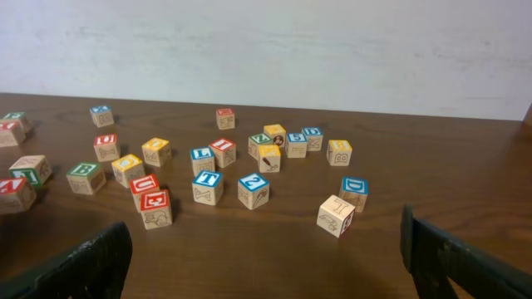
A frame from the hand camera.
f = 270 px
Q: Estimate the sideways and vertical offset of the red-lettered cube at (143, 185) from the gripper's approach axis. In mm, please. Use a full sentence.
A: To line the gripper up with the red-lettered cube at (143, 185) in its own frame, it should move 146 mm left and 104 mm down.
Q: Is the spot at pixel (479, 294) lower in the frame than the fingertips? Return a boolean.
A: True.
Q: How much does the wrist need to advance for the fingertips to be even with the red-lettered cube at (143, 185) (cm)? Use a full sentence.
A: The forward distance from the fingertips along the gripper's axis to the red-lettered cube at (143, 185) is 20.4 cm.
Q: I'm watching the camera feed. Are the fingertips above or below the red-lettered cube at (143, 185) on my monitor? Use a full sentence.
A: The fingertips appear below the red-lettered cube at (143, 185) in the picture.
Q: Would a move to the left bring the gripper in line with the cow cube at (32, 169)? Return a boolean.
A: True
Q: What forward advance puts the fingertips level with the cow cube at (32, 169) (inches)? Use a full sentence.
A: Looking down the gripper's axis, the fingertips are behind the cow cube at (32, 169) by 9.1 in.
